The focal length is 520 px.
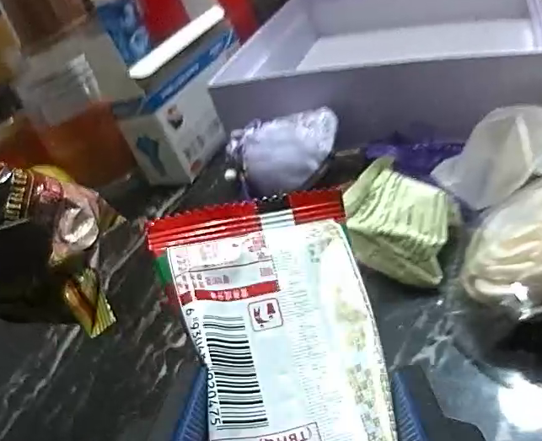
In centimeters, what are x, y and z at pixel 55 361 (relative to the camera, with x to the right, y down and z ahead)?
(-12.1, 7.7, 26.4)

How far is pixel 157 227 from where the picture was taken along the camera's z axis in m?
0.142

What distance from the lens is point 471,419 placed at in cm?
16.8

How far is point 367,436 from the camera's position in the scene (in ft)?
0.335

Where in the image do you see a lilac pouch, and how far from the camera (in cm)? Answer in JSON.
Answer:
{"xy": [287, 144], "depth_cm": 29.5}

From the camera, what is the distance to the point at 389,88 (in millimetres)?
293

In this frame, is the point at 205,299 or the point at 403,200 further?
the point at 403,200

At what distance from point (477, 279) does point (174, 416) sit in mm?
142

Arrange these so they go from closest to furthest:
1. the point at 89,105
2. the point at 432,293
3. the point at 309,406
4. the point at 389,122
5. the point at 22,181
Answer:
1. the point at 309,406
2. the point at 22,181
3. the point at 432,293
4. the point at 389,122
5. the point at 89,105

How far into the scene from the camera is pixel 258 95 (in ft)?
1.080

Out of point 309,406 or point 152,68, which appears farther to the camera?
point 152,68

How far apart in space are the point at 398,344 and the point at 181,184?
21.1 cm

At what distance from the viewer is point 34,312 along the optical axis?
16.6 centimetres

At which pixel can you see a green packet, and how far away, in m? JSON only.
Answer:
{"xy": [397, 219], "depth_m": 0.231}

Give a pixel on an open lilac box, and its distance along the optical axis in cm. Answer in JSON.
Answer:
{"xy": [397, 43], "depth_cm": 44.1}

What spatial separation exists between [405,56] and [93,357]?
0.333 metres

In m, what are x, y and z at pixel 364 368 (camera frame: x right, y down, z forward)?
(0.021, 0.033, 0.113)

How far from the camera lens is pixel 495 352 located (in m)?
0.186

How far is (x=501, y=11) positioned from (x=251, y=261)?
1.359 ft

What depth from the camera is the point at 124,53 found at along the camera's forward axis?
36.6cm
